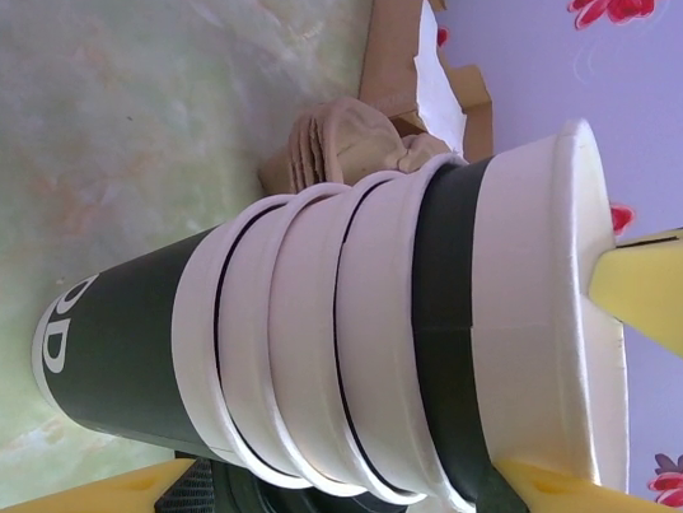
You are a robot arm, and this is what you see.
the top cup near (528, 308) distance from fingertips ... 43 mm
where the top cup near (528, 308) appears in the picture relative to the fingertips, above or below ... above
